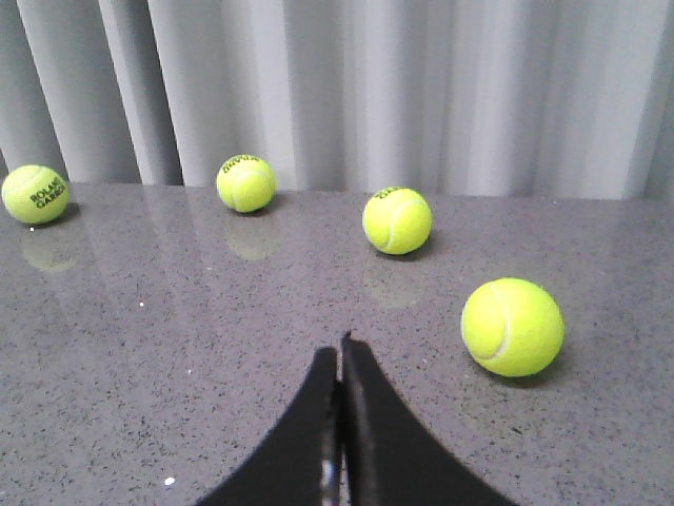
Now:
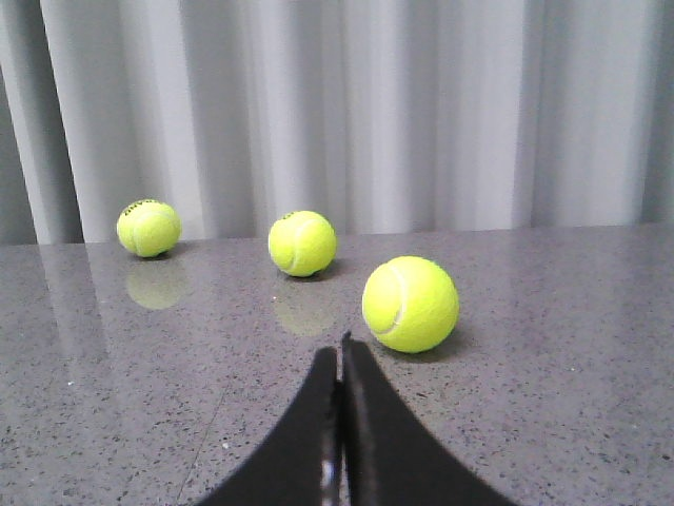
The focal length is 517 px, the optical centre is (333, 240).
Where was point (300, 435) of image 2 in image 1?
on the gripper
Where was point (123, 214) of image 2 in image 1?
[222, 171]
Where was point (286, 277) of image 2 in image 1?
[379, 253]
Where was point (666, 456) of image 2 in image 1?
out of view
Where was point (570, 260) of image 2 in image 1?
out of view
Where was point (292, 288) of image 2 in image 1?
[384, 268]
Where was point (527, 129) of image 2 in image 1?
[659, 92]
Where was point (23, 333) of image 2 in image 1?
[143, 302]
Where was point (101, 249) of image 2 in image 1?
[201, 196]
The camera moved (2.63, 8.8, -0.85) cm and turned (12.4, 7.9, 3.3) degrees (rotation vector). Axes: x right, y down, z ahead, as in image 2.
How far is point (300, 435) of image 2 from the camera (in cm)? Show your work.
In image 1: it moves with the camera, so can't triangulate
Depth by eye ≈ 7.8 cm
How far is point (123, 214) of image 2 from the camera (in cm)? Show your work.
In image 1: (222, 171)
Lens distortion: small
With the camera's turn undone = (222, 171) rotated by (-12.4, -7.9, -3.3) degrees = (144, 292)
Disparity in y = 292 - 214 = 78 px
Pixels from centre = 292 - 240 = 52 px
Depth = (focal length · move down - pixels from centre · move ahead) / disparity = (517 · 8.8 - 52 · (-0.85)) / 78 = (4549.6 - (-44.2)) / 78 = 4593.8 / 78 = 58.9 cm
